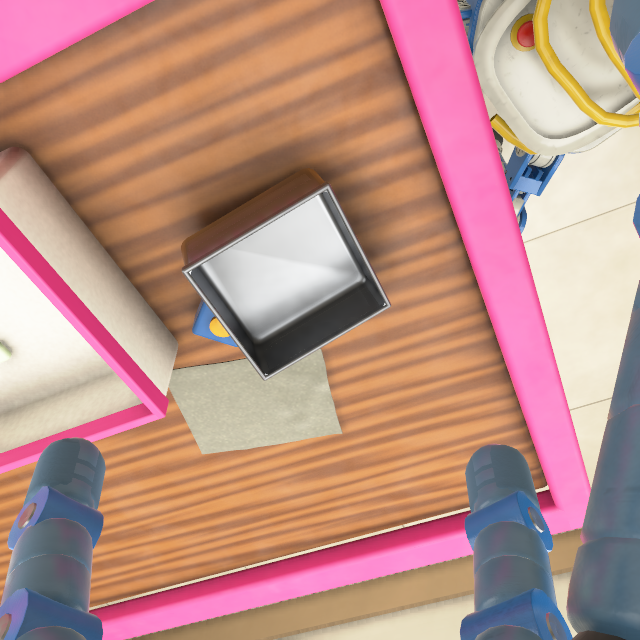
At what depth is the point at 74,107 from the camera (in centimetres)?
43.2

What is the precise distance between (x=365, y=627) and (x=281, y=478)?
5.707 ft

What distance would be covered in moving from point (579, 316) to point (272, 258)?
120.7 cm

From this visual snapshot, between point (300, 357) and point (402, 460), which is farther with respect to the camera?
point (402, 460)

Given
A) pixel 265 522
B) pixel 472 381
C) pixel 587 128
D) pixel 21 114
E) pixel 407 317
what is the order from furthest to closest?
pixel 587 128 → pixel 265 522 → pixel 472 381 → pixel 407 317 → pixel 21 114

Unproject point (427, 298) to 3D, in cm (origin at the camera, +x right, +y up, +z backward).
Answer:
(9.6, 1.9, -54.5)

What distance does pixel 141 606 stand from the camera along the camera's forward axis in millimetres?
846

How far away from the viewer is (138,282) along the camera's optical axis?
527 mm

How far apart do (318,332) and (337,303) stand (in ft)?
0.11

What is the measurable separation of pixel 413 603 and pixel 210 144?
2062mm

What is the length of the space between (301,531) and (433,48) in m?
0.59

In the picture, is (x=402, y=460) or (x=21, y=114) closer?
(x=21, y=114)

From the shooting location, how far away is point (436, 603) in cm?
212.4

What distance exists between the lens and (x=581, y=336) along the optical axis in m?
1.53

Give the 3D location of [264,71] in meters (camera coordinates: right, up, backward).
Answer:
(-0.038, 0.172, -0.419)

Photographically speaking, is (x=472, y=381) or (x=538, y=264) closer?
(x=472, y=381)

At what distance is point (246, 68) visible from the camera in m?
0.42

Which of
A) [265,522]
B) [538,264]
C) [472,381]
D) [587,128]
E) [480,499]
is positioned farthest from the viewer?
[538,264]

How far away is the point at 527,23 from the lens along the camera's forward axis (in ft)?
2.63

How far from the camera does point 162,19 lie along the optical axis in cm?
39.7

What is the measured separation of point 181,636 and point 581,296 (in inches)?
79.39

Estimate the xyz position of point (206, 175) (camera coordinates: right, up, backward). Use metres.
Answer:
(-0.087, 0.111, -0.466)

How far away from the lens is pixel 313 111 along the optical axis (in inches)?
17.21
